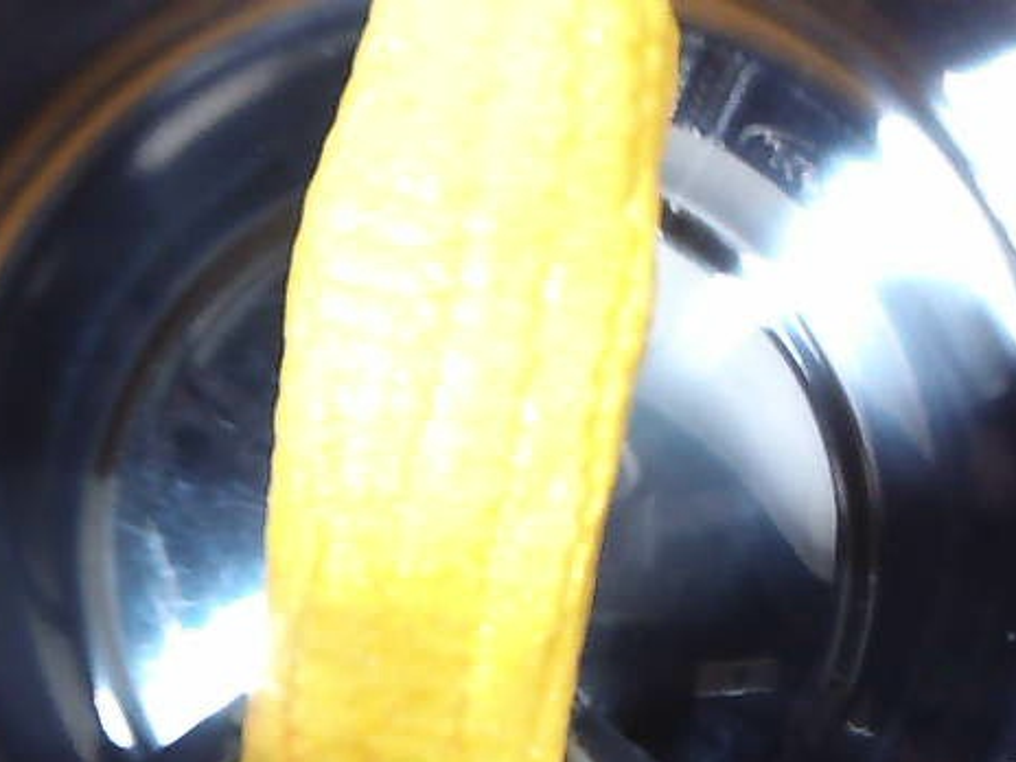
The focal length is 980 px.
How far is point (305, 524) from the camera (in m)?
0.097
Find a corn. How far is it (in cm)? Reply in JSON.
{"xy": [447, 528], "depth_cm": 9.5}
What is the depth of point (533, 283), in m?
0.094
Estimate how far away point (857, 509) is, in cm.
17.7
